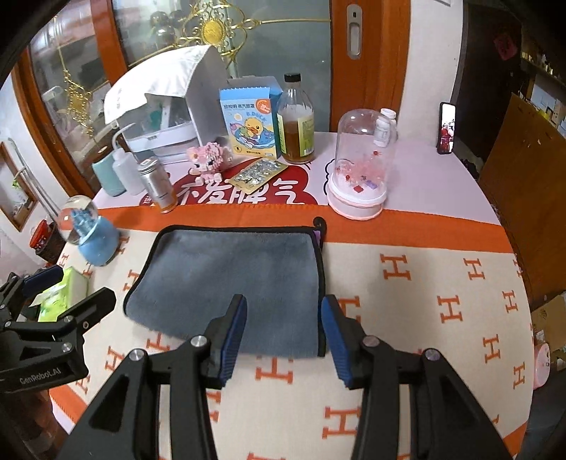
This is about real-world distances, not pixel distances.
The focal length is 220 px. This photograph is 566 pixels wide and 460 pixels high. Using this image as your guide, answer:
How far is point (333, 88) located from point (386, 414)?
0.616 meters

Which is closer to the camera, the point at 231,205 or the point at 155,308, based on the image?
the point at 155,308

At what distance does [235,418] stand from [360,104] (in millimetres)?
701

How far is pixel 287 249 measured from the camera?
31.0cm

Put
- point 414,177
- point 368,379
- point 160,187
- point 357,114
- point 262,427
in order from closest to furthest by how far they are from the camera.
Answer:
point 368,379 < point 262,427 < point 357,114 < point 160,187 < point 414,177

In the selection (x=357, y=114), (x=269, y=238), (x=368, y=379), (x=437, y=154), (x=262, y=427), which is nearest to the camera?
(x=368, y=379)

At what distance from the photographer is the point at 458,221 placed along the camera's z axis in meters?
0.333

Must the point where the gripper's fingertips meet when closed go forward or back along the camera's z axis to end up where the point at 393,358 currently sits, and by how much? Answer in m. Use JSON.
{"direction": "back", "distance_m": 0.065}

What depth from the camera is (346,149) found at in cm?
28.2

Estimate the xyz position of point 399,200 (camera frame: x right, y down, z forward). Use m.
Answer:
(0.222, -0.082, 0.370)

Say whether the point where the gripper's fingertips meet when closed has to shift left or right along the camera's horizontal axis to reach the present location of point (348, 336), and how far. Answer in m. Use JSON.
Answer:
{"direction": "right", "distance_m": 0.026}

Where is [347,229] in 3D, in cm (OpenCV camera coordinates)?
(10.2, -2.3, 34.1)

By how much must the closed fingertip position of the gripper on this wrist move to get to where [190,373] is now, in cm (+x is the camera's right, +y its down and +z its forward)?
(-3.3, 0.8, -7.0)

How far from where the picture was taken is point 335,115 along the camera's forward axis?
1.690 ft

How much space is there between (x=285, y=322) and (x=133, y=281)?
10.98 inches

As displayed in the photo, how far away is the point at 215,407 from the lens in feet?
0.665

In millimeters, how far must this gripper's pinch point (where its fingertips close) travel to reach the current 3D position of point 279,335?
128

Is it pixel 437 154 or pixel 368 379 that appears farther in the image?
pixel 437 154

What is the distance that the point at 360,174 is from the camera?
30.1 cm

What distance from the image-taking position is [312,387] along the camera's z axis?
0.705 feet

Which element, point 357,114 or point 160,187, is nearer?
point 357,114

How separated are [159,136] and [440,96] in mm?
748

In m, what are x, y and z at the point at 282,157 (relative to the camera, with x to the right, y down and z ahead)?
(-0.004, -0.197, 0.472)

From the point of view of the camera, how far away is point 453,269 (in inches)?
11.00

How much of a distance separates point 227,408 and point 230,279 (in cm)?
17.7

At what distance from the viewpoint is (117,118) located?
352 millimetres

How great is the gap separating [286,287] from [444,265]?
0.867 ft
